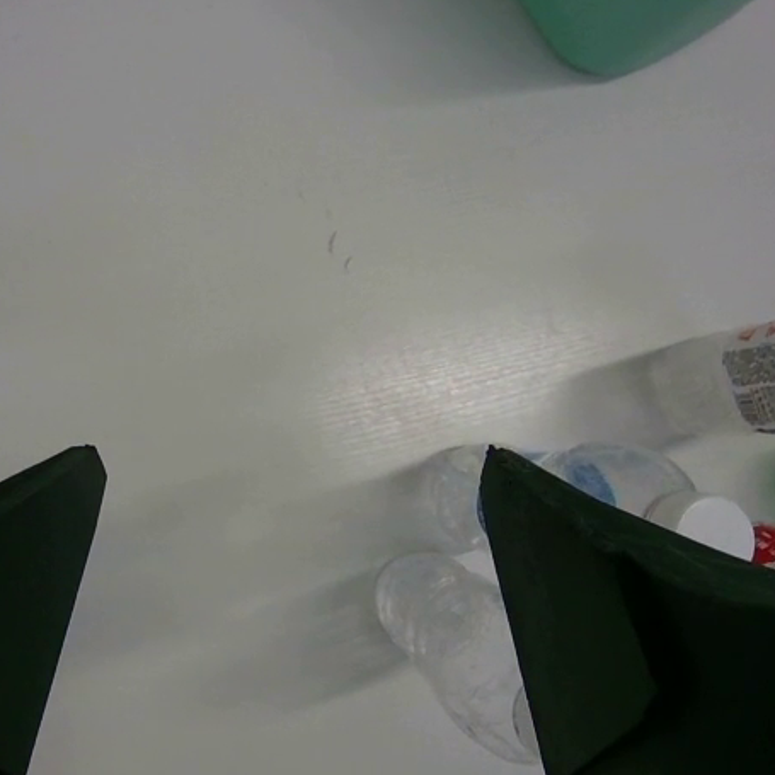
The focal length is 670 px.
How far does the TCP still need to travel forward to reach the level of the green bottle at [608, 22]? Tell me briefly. Close to 0.362 m.
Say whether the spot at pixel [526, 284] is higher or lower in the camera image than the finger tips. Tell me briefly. The spot at pixel [526, 284] is higher in the camera image.
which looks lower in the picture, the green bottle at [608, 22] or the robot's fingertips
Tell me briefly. The robot's fingertips are lower in the picture.
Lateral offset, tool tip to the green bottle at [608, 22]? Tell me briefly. Maybe 0.197 m to the right.
